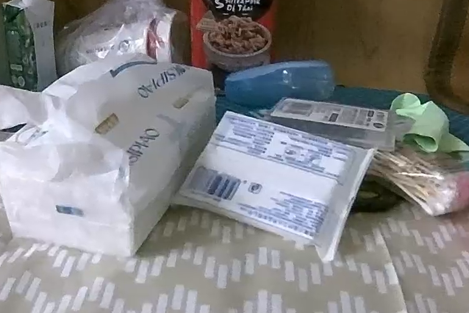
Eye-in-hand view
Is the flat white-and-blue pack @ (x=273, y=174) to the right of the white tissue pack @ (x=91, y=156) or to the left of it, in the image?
right
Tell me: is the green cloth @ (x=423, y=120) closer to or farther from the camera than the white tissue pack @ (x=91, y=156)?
farther
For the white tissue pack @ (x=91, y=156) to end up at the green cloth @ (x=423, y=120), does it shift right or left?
right
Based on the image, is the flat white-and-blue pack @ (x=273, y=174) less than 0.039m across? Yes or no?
no
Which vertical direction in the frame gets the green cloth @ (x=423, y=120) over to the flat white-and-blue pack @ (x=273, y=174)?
down
